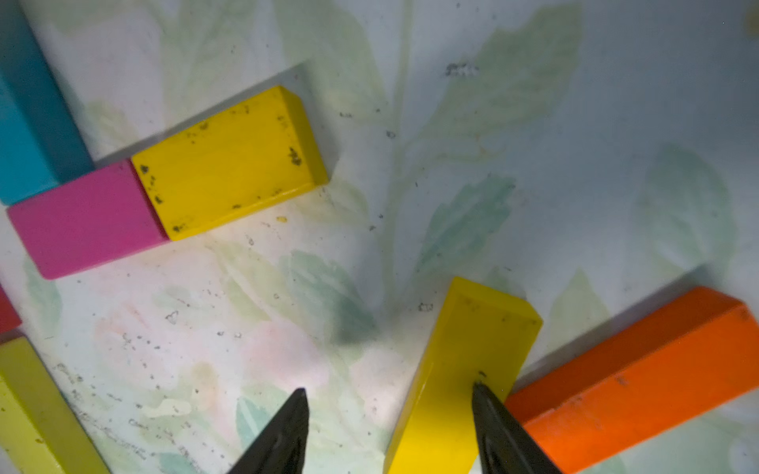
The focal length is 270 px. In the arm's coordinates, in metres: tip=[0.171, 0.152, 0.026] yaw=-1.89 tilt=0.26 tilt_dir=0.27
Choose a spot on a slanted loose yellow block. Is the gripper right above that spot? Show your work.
Slanted loose yellow block: at (481, 327)
Spot straight below the gripper: (388, 362)
Gap right in the picture ~ 0.032 m
Gap up in the picture ~ 0.024 m
Picture right, in the arm's axes = (cos(yaw), sin(yaw)) = (cos(-1.89), sin(-1.89)) = (-0.314, -0.949)
Picture up, in the arm's axes = (-sin(yaw), cos(yaw)) = (0.949, -0.314)
Move = gap right * picture right + gap up * picture up = 0.032 * (-0.314, -0.949) + 0.024 * (0.949, -0.314) = (0.013, -0.038) m
Goal = tip + move = (0.171, 0.152) + (0.013, -0.038) = (0.184, 0.114) m
Distance to move = sqrt(0.013**2 + (-0.038)**2) = 0.040 m
Lined up (within 0.02 m)? 0.040 >= 0.02, so no
